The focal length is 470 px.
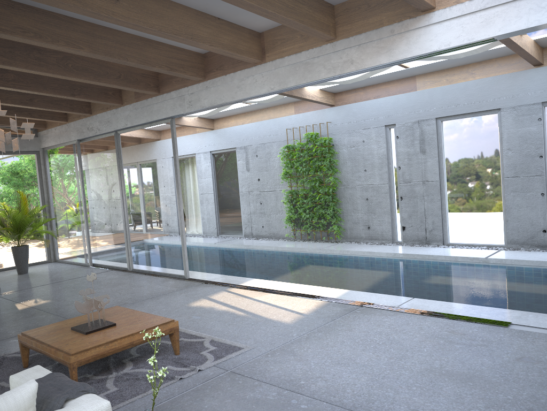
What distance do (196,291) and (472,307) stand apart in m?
3.86

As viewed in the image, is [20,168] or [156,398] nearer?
[156,398]

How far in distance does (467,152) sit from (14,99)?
325 inches

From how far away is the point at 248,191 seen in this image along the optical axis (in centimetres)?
1278

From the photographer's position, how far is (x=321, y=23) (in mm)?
5237

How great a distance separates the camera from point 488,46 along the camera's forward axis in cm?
732

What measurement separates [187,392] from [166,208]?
4.96m

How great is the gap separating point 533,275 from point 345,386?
14.5 feet

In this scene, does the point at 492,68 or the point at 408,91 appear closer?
the point at 492,68

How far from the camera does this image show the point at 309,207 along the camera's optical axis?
11.2 m

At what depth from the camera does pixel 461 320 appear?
4855mm

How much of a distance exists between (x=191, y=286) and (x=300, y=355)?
11.8 ft

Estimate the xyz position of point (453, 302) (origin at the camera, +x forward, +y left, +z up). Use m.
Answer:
(5.71, -2.17, -1.17)

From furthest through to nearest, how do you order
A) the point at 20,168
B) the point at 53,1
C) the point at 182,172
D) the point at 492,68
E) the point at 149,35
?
the point at 182,172 → the point at 20,168 → the point at 492,68 → the point at 149,35 → the point at 53,1

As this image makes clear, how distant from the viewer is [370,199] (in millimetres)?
10270

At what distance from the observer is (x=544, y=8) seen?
4.05 m

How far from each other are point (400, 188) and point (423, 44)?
5.25 meters

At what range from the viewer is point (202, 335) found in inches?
198

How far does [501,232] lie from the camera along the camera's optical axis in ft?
28.2

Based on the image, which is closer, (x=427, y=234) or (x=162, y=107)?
(x=162, y=107)

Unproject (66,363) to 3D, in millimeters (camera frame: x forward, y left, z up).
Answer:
(3783, 1653, -1260)

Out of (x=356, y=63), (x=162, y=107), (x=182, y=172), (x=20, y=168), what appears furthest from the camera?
(x=182, y=172)

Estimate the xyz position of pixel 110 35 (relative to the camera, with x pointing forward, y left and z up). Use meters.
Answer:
(5.92, 2.03, 2.12)
